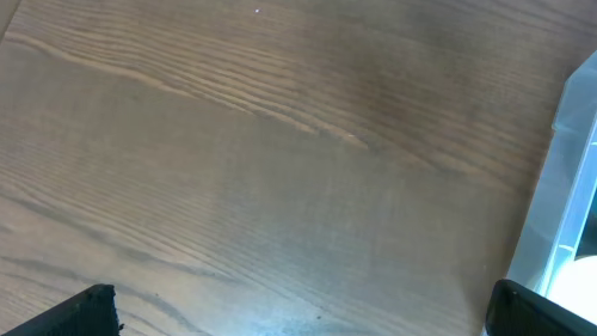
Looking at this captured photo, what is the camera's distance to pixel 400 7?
0.463 m

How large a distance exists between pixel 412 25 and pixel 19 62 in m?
0.511

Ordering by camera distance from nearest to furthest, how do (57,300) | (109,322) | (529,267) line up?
(109,322) < (529,267) < (57,300)

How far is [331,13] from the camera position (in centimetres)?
47.2

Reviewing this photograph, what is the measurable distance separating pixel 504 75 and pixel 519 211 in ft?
0.495

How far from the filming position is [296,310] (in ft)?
1.347

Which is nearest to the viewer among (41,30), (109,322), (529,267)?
(109,322)

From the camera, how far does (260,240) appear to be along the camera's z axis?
42.9 centimetres

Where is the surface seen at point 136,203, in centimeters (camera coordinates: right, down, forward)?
(-19.0, 4.2, 45.2)

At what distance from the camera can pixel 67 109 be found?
486mm

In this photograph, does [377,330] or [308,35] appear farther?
[308,35]

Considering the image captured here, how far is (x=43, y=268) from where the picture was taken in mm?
450

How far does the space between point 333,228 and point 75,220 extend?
0.306m

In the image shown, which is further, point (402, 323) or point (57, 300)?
point (57, 300)

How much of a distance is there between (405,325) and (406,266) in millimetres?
60

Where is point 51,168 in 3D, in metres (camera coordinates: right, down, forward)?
(-0.306, 0.000, 0.473)

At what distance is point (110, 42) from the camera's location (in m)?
0.498

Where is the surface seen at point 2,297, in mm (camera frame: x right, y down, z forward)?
(-348, 152, 448)

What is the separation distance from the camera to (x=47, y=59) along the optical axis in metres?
0.504

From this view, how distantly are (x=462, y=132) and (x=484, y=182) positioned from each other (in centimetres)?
5.9

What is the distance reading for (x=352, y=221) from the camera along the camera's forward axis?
1.384 ft

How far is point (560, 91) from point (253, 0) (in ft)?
1.222

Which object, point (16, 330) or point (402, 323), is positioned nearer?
point (16, 330)
